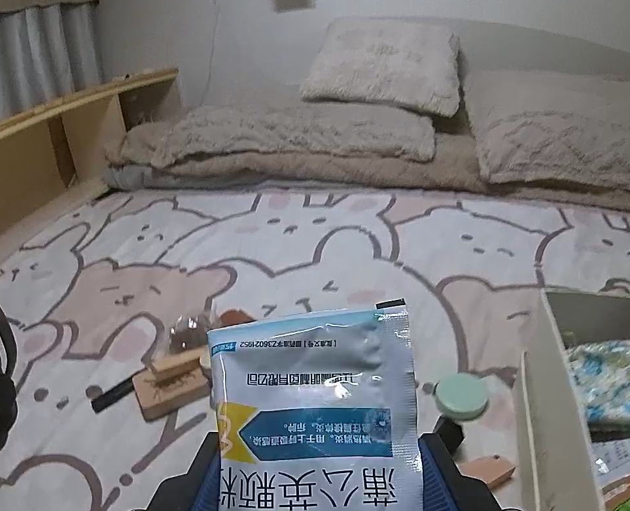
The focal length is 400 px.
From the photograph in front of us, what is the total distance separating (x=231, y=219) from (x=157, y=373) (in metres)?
0.443

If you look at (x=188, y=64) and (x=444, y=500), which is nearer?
(x=444, y=500)

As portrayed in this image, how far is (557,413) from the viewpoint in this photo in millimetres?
212

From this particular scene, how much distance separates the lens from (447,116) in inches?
36.14

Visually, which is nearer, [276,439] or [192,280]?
[276,439]

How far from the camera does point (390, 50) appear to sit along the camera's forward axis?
930 millimetres

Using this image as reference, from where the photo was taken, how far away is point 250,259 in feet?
2.049

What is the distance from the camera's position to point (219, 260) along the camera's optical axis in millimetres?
636

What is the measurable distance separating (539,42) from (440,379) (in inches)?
44.92

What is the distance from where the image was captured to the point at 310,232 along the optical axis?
2.223ft

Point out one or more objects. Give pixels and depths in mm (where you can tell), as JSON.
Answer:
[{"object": "crinkled clear packet", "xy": [190, 334]}, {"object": "floral pouch", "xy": [615, 387], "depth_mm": 220}, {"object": "wooden block", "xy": [167, 389], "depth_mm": 371}, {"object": "round mint-green case", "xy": [460, 396], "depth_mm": 330}, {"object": "white open container", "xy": [557, 432], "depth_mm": 203}, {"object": "pale blue sachet", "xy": [315, 452], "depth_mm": 99}]

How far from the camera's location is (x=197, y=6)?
1.156 m

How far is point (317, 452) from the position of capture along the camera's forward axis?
9.9cm

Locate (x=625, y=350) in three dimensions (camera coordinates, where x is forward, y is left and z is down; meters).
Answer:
(0.238, -0.239, 0.059)

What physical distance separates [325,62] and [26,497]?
105.2cm

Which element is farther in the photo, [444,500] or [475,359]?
[475,359]

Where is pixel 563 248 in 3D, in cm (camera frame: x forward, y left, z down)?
(56.9, -39.9, -2.9)

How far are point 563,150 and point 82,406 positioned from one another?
959 mm
